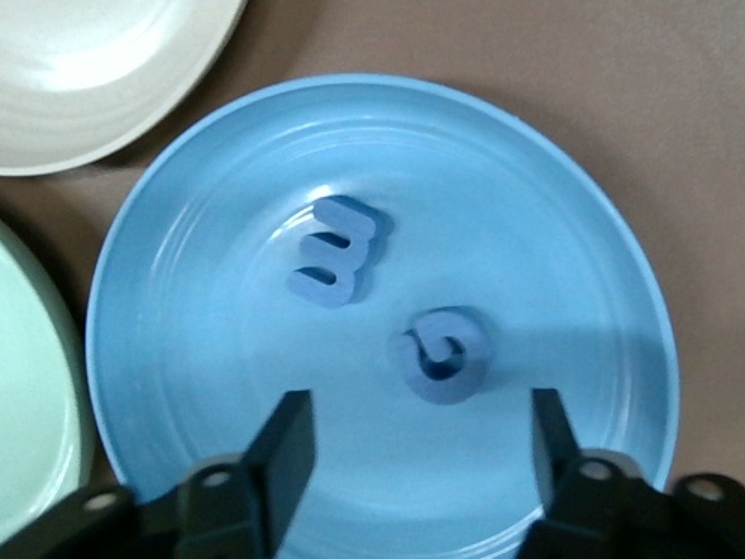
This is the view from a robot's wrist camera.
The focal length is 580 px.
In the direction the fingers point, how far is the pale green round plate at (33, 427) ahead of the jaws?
6.6cm.
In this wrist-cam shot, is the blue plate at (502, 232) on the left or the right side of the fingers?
Right.
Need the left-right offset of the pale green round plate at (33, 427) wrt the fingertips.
Left: 16.1cm.
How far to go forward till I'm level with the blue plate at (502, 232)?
3.2cm.
